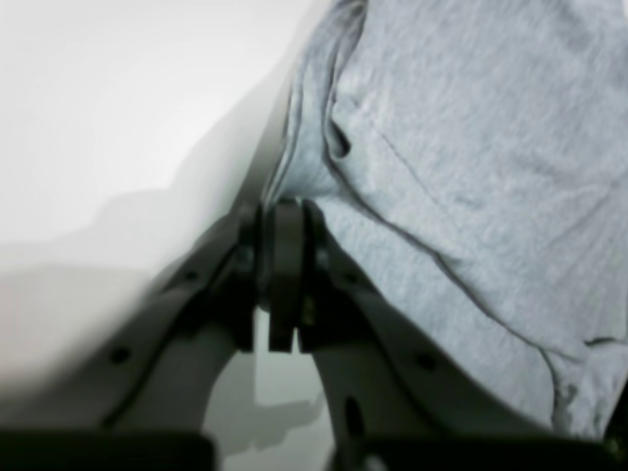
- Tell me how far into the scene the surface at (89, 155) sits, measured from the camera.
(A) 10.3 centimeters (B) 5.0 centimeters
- A
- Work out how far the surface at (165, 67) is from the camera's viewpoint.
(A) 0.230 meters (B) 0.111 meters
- B
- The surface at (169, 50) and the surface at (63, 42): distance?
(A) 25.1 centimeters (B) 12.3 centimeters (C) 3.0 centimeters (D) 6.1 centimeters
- C
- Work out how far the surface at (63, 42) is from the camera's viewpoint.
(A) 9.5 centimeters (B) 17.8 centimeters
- A
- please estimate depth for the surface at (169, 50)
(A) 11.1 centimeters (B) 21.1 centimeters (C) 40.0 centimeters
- A
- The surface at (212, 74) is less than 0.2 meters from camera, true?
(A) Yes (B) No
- A
